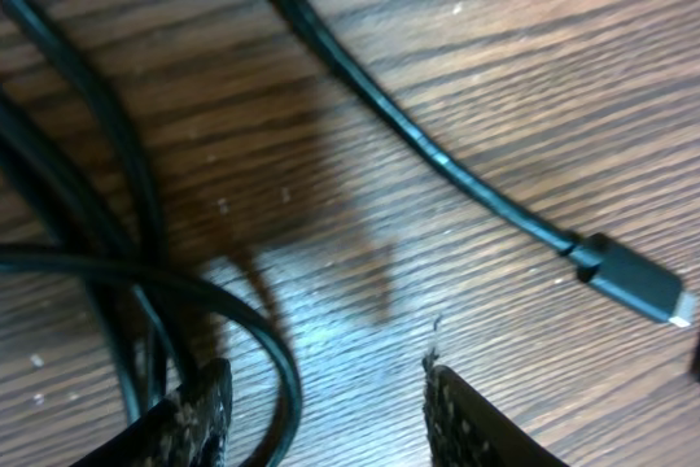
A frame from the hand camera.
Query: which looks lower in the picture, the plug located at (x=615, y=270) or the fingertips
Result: The fingertips
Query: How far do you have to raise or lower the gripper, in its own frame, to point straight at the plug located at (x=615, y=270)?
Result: 2.3cm up
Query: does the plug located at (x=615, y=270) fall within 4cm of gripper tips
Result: No
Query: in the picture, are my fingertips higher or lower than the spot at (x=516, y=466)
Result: Higher
